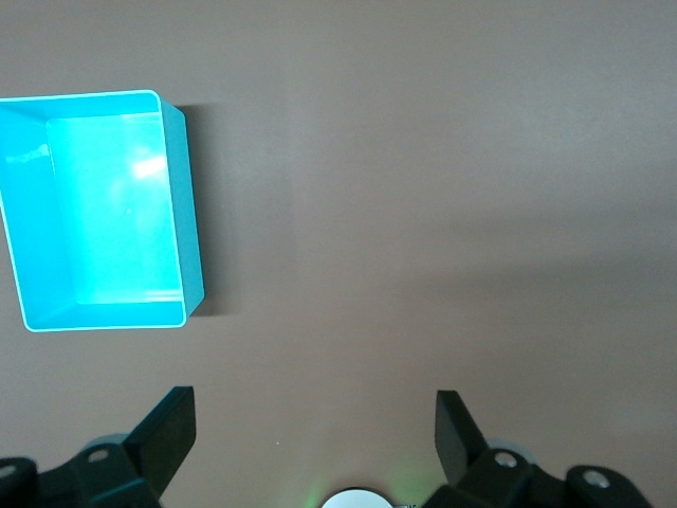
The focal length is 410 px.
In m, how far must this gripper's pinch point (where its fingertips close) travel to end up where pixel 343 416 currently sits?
0.58

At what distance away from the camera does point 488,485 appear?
0.10 m

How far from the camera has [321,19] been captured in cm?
59.0

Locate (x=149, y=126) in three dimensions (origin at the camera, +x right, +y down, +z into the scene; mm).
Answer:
(-296, -203, 627)

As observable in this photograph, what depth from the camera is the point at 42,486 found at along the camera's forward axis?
0.334 feet

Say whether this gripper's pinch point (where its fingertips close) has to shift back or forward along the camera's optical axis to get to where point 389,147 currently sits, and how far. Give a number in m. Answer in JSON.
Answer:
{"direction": "forward", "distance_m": 0.456}

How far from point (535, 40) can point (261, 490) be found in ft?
2.84

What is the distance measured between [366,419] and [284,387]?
0.501ft

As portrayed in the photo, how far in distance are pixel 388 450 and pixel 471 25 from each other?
2.268ft

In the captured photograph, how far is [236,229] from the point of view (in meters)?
0.65

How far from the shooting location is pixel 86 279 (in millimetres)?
677

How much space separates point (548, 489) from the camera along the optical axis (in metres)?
0.10

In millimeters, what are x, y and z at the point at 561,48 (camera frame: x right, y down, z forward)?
(316, -303, 585)

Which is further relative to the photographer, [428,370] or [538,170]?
[428,370]

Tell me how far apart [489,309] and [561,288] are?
0.386 ft

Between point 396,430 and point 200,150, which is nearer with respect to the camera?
point 200,150

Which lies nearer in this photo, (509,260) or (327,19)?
(327,19)

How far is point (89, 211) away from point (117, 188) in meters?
0.06

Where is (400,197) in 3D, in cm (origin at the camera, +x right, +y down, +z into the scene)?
(9.0, -9.4, 63.4)

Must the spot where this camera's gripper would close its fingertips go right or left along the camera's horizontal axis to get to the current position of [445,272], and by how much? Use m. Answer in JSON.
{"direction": "right", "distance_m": 0.176}

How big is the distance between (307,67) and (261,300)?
366mm

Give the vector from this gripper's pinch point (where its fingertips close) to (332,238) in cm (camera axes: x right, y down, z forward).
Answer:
(-0.4, -9.4, 48.5)

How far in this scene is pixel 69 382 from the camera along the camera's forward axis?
713 mm

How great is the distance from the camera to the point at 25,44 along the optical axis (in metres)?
0.61

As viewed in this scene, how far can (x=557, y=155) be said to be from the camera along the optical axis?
2.012ft
